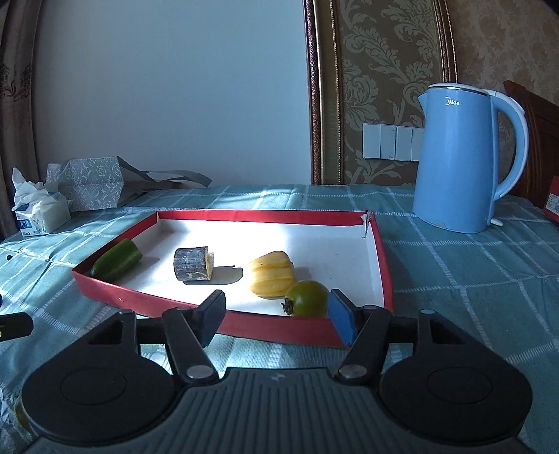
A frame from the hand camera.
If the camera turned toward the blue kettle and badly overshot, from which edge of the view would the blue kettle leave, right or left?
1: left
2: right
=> 1
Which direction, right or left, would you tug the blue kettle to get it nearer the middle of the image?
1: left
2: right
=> 1
